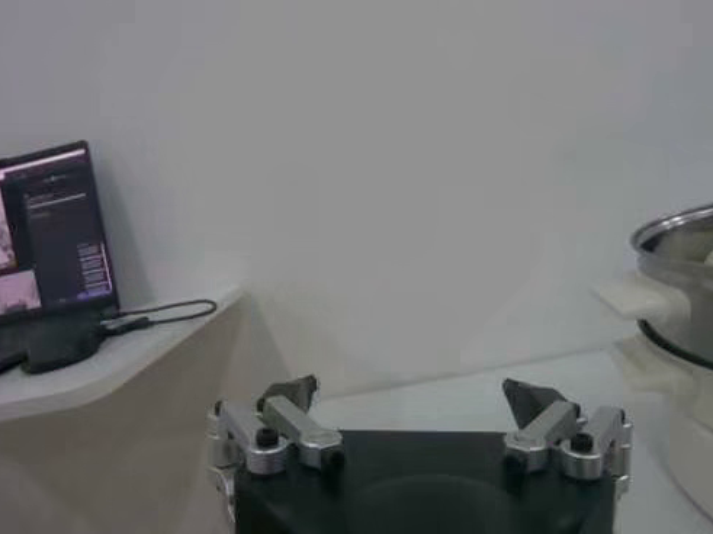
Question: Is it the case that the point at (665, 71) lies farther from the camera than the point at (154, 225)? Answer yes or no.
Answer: No.

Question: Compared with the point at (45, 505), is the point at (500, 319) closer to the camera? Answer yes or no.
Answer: Yes.

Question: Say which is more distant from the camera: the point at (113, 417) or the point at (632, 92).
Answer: point at (113, 417)

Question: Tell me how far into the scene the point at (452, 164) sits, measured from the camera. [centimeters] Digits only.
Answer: 65.0

